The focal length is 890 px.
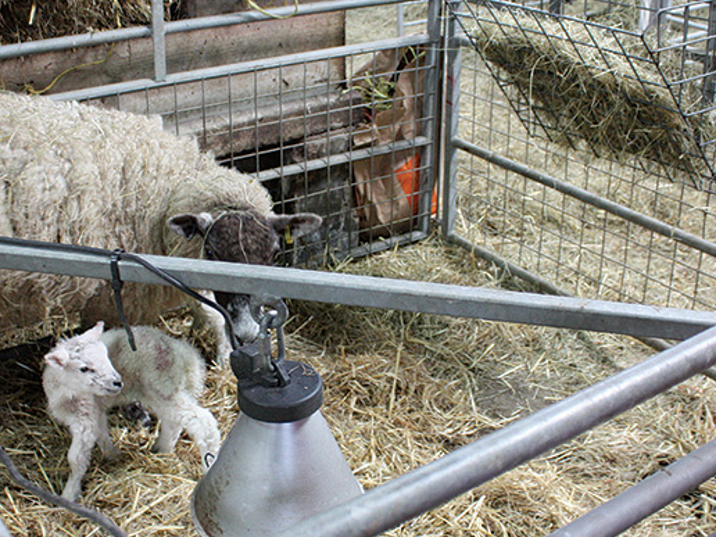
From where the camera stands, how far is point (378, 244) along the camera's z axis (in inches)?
221

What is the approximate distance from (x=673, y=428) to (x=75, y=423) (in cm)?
264

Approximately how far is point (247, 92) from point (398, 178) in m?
1.21

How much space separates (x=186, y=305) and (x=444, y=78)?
2.12 meters

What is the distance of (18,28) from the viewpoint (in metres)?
4.35

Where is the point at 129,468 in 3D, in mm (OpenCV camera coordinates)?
(-989, 865, 3839)

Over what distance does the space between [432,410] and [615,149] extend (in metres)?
1.49

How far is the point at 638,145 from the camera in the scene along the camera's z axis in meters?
4.03

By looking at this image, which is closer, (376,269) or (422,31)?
(376,269)

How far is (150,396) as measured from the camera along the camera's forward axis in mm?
3680

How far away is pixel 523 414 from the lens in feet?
13.8

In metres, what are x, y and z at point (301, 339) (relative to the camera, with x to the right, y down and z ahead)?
(-0.30, 0.38, 4.79)

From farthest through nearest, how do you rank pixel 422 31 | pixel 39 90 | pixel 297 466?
pixel 422 31
pixel 39 90
pixel 297 466

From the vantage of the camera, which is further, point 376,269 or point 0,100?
point 376,269

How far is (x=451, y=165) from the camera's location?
5.55m

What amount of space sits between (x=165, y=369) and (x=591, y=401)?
259 cm

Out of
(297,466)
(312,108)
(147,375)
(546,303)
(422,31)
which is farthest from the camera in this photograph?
(422,31)

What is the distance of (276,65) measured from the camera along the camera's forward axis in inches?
182

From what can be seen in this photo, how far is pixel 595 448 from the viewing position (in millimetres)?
4015

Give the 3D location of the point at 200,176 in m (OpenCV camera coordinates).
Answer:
(-0.68, -0.40, 3.86)

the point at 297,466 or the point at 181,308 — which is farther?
the point at 181,308

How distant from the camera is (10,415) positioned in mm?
4172

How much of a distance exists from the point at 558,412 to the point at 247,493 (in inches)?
19.8
